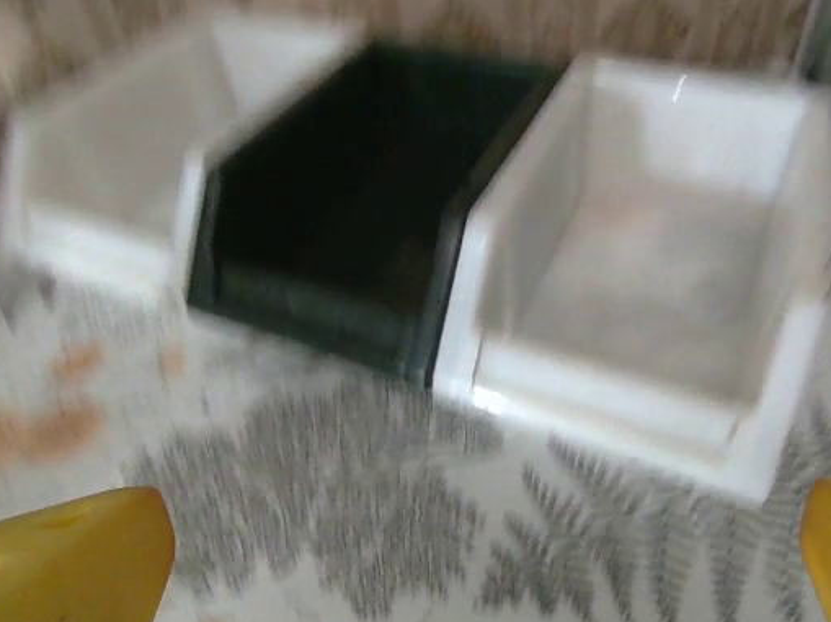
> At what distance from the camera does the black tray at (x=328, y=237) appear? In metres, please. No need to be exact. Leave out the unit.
0.35
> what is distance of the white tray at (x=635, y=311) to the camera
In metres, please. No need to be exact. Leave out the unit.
0.30
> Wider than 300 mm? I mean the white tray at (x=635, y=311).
No.
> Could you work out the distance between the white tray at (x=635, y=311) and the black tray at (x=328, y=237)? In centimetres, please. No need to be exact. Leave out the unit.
17
